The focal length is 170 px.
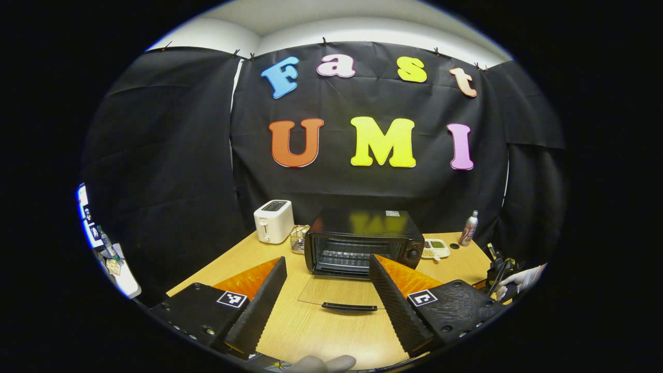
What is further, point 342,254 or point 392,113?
point 392,113

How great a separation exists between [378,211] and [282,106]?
0.745 m

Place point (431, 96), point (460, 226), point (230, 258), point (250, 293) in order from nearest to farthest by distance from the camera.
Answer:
point (250, 293) < point (230, 258) < point (431, 96) < point (460, 226)

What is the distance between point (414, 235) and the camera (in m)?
0.377

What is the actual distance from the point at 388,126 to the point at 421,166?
27.8 centimetres

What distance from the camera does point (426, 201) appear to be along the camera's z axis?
0.740 metres

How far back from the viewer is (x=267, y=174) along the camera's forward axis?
0.849 metres

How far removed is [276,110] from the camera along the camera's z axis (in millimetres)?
752

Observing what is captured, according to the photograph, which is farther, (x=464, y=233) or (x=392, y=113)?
(x=392, y=113)

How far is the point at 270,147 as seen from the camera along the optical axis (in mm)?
811

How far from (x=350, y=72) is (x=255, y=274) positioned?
0.965 metres

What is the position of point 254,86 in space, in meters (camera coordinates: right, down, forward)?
(-0.445, -0.694, 0.711)

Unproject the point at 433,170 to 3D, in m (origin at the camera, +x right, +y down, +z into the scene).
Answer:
(0.513, -0.118, 0.703)

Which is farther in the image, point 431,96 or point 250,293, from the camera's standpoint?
point 431,96

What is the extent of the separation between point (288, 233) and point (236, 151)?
61.1 cm

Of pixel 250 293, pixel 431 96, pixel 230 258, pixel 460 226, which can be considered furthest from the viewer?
pixel 460 226

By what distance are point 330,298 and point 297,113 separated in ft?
2.912

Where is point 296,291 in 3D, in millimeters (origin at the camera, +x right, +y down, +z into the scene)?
(-100, 330, 390)

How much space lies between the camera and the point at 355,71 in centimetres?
64.4

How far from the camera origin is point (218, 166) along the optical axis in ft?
2.442

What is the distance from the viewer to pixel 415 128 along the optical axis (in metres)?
0.694

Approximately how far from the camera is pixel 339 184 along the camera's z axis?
0.804 m

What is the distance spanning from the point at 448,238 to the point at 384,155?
54.8cm
